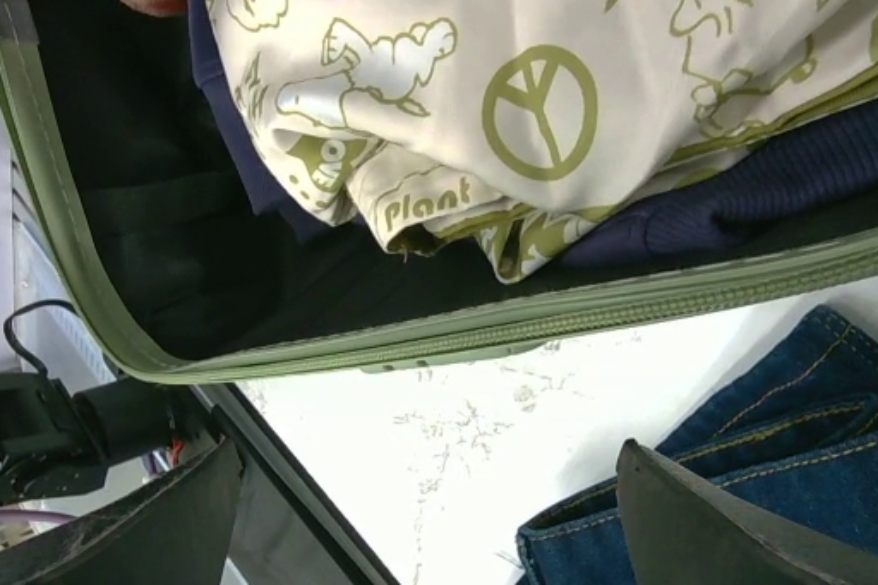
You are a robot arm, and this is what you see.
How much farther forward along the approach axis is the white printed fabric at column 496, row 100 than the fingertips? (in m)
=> 0.081 m
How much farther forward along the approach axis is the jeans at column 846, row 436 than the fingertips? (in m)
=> 0.029 m
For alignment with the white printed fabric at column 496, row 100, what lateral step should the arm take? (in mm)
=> Right 18 mm
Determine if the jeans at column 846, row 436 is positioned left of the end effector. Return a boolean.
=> False
